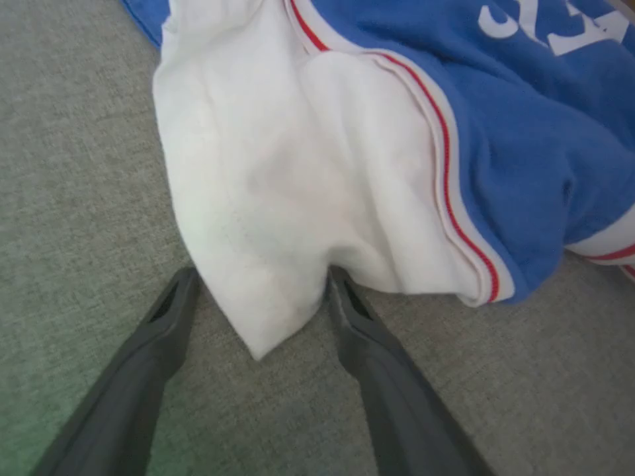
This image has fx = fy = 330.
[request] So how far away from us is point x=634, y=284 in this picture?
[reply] about 15.4cm
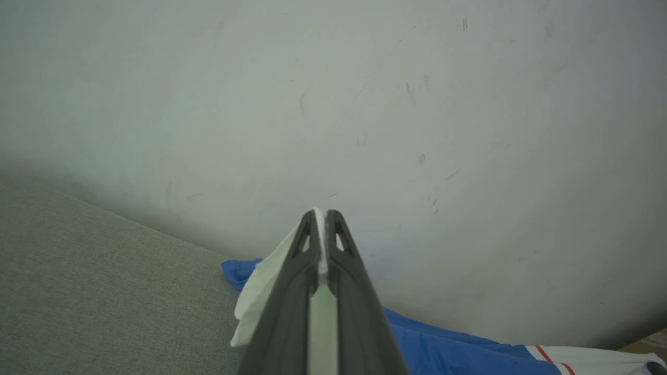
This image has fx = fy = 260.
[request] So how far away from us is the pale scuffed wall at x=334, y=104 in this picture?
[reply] about 34.8cm
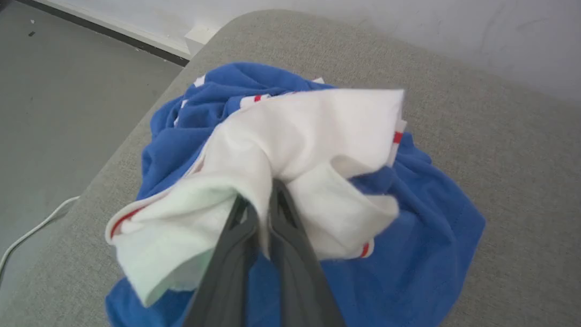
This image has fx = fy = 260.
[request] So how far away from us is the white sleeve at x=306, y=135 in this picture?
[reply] about 10.4cm
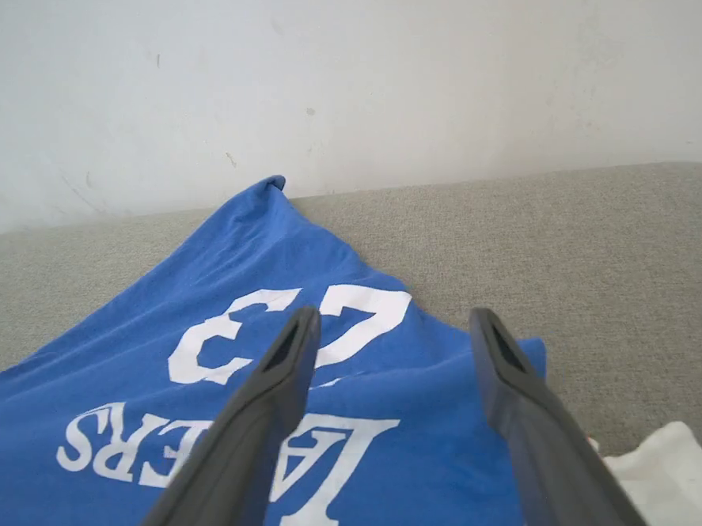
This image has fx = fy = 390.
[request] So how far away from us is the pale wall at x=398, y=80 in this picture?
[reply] about 41.7cm
